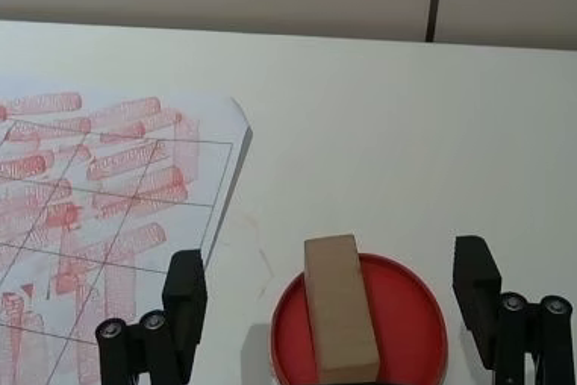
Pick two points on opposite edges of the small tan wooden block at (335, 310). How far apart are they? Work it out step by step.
True span ≈ 1.9 cm
Opposite edges: (310, 315), (367, 306)
Span in pixels = √((367 − 310)² + (315 − 306)²) = 58 px
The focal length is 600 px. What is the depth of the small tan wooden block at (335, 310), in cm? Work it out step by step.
Distance from the camera = focal length × true span ÷ span in pixels = 600 × 1.9 ÷ 58 = 19.7 cm
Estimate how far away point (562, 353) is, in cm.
13.9
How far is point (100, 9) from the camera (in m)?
0.35
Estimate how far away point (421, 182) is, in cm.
27.4
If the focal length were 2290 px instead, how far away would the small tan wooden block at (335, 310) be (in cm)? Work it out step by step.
Distance from the camera = focal length × true span ÷ span in pixels = 2290 × 1.9 ÷ 58 = 75.0 cm
